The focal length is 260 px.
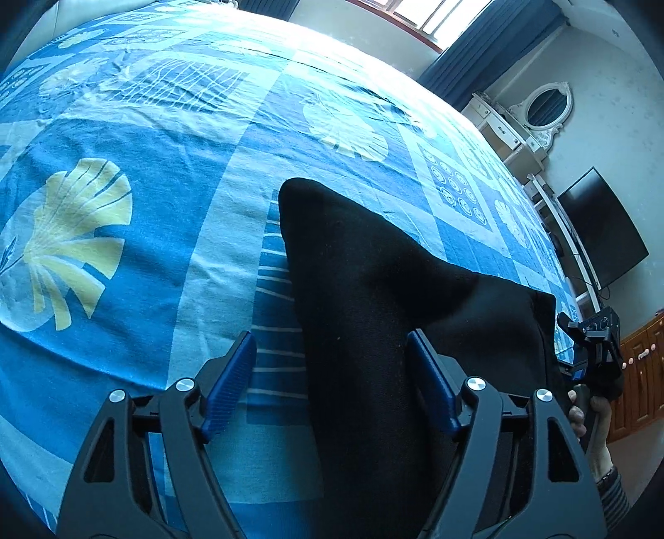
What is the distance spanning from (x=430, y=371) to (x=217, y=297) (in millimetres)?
114

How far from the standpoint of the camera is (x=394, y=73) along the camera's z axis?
2.795 feet

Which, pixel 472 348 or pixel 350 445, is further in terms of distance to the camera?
pixel 472 348

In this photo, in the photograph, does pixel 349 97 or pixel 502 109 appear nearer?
pixel 349 97

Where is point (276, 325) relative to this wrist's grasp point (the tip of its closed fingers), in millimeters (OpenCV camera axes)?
(-31, -2, 12)

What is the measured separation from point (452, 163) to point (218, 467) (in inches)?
23.74

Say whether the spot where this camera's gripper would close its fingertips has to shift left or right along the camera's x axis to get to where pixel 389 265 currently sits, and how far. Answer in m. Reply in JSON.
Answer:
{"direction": "right", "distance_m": 0.031}

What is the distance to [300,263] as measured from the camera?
13.1 cm

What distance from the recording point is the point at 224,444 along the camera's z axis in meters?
0.095

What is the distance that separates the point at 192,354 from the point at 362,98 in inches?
19.70

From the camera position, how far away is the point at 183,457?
4.1 cm

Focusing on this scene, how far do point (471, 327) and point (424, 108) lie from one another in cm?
76.3

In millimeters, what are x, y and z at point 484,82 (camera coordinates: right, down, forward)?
(1866, -2257, 2053)

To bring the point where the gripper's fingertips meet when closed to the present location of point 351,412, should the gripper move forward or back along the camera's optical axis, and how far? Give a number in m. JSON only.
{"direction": "back", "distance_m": 0.039}

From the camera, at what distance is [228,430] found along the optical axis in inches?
3.96

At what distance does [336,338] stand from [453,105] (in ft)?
11.204

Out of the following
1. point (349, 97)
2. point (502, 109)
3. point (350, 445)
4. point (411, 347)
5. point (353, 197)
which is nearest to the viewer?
point (350, 445)

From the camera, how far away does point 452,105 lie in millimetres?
2409

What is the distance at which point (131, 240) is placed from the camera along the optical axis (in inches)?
4.73

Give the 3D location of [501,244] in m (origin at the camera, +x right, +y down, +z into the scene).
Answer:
(0.310, -0.043, 0.392)

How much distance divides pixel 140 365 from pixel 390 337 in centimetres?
12.6

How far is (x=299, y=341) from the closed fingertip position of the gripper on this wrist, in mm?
24

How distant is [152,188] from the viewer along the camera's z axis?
142 millimetres

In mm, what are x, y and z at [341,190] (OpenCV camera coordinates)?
(10, -73, 233)

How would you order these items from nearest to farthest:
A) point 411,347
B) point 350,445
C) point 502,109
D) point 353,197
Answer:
point 350,445 < point 411,347 < point 353,197 < point 502,109

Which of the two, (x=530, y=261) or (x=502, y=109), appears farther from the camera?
(x=502, y=109)

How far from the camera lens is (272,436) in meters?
0.108
